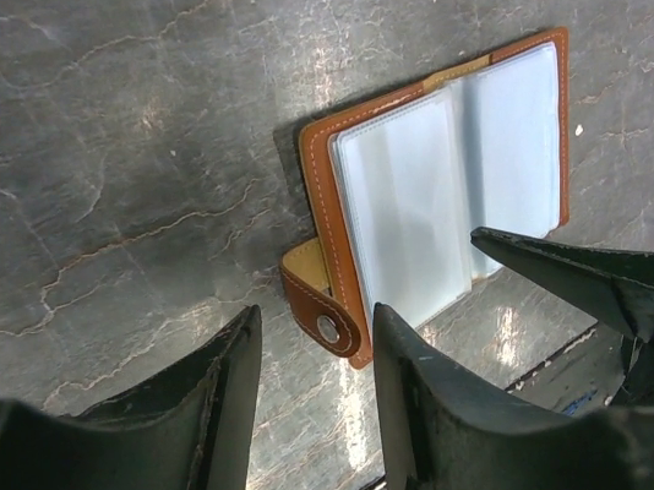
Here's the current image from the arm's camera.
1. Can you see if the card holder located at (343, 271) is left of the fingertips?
no
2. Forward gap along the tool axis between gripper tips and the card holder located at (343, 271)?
Estimated 0.029 m.
